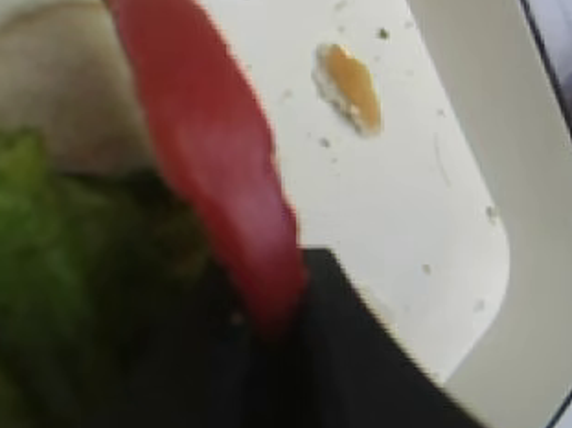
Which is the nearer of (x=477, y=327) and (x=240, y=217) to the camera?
(x=240, y=217)

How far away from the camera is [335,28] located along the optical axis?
7.41 inches

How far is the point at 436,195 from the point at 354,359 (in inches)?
5.23

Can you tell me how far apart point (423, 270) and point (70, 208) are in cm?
11.9

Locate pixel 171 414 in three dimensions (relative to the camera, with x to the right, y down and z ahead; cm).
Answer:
(-1.0, 1.7, 7.9)

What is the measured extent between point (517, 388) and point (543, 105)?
7.0 cm

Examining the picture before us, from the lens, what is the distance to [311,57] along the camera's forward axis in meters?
0.185

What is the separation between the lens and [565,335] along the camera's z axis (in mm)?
230

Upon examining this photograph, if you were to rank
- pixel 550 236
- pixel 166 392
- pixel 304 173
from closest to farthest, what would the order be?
pixel 166 392
pixel 304 173
pixel 550 236

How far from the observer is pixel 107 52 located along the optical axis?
14.2 centimetres

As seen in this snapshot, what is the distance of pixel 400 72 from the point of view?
7.96 inches

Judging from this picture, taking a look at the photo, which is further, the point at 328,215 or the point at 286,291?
the point at 328,215

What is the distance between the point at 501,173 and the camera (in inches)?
8.78

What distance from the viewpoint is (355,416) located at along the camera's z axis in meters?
0.079

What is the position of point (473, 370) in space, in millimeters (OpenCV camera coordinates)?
(47, 39, 234)

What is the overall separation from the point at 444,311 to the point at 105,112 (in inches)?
4.49

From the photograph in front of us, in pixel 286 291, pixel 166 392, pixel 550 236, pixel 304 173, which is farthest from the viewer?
pixel 550 236

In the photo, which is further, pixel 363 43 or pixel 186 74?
pixel 363 43

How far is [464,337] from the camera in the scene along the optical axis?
0.233 m

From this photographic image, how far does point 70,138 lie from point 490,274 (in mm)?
130

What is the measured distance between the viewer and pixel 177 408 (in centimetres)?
8.0

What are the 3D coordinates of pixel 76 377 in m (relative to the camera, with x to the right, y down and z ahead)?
(-0.027, 0.021, 0.120)

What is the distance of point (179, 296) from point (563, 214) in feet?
0.419
